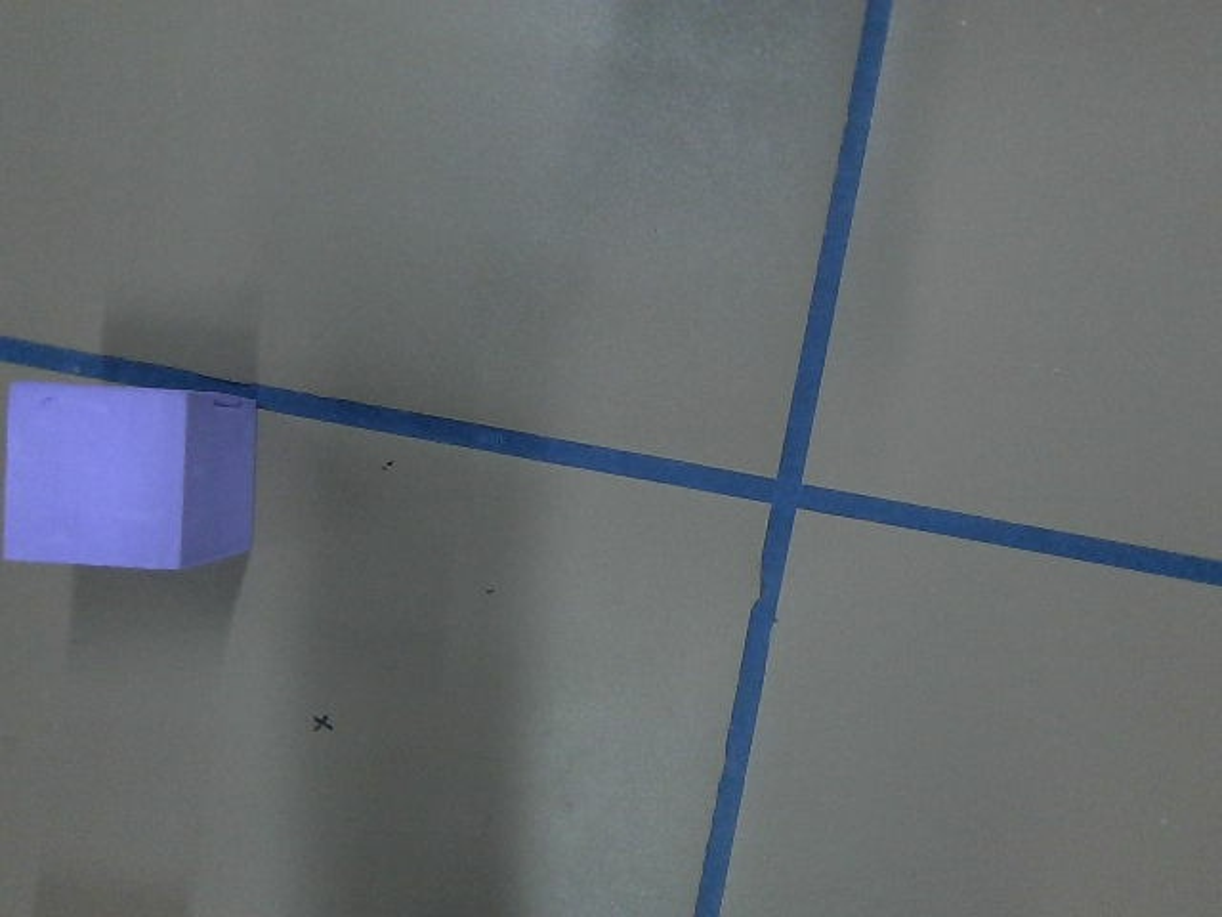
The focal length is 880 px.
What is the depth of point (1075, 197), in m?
0.36
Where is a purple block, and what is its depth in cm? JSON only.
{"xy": [125, 476], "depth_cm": 29.3}
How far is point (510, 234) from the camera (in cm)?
35.6
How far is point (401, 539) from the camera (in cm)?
35.8
